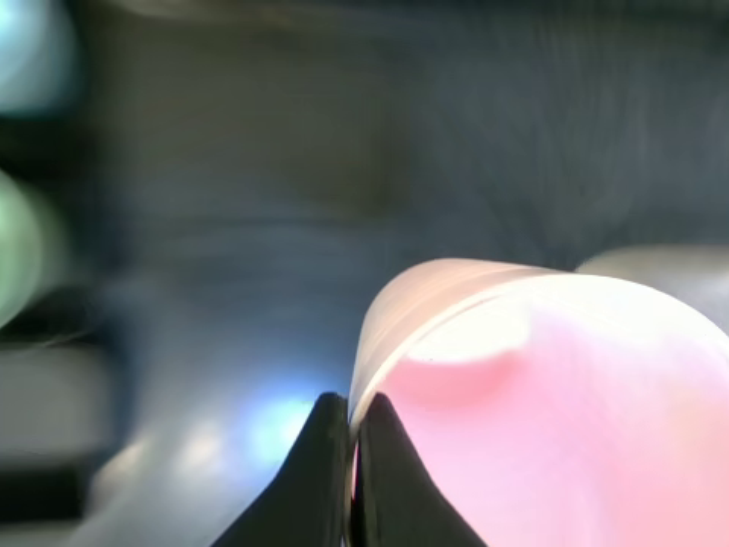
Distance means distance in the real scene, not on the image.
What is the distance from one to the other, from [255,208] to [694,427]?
0.221 m

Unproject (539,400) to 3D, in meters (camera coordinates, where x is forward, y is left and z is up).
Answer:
(0.145, -0.050, -0.036)

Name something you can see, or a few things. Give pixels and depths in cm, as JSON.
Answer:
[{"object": "pink cup", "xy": [565, 418], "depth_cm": 13.7}]

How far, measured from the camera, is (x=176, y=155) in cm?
25.9

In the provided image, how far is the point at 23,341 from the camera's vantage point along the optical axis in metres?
0.243

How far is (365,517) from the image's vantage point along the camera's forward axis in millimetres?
64

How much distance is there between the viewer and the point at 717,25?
0.359m

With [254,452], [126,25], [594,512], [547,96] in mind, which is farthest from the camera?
[547,96]

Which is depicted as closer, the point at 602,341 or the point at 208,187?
the point at 602,341

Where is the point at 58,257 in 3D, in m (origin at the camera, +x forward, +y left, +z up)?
(0.245, 0.160, 0.008)

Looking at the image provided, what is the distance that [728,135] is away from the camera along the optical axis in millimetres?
368

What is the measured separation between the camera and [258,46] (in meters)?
0.265

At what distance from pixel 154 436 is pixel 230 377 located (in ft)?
0.171

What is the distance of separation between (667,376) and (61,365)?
0.266 meters

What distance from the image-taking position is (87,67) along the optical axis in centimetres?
23.7

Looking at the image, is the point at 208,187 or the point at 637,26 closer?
the point at 208,187

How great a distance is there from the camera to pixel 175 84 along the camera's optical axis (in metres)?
0.256

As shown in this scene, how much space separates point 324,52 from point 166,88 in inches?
3.52
